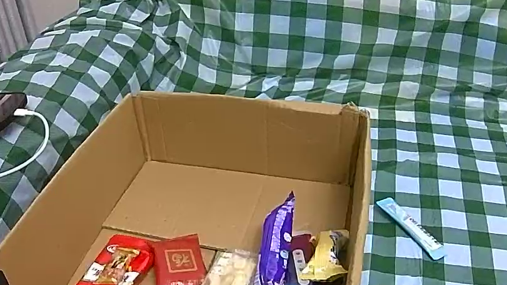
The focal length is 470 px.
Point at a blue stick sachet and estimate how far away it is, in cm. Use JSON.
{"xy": [410, 228], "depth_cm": 49.8}
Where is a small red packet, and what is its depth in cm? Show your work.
Position in the image: (179, 269)
Opposite edges: (153, 271), (205, 265)
Apparent span = √((205 - 153)² + (271 - 265)²) = 52 px
Actual span ≈ 5.0 cm
Depth = focal length · actual span / apparent span = 470 · 5.0 / 52 = 45.2 cm
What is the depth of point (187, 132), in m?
0.568
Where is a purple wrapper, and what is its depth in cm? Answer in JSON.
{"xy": [276, 250], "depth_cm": 41.4}
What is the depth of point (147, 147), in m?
0.599
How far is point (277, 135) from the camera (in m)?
0.528
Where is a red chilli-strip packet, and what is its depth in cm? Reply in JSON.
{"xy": [104, 284], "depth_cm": 42.6}
